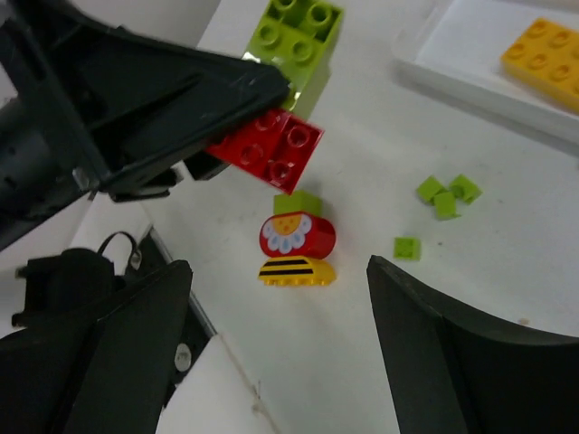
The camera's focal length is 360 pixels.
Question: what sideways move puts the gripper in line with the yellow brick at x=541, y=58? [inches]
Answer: 6.4 to the right

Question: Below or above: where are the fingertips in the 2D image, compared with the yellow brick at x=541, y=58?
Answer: below

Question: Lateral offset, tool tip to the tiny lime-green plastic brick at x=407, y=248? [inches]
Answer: 3.6 to the right

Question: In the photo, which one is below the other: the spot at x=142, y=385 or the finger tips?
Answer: the spot at x=142, y=385

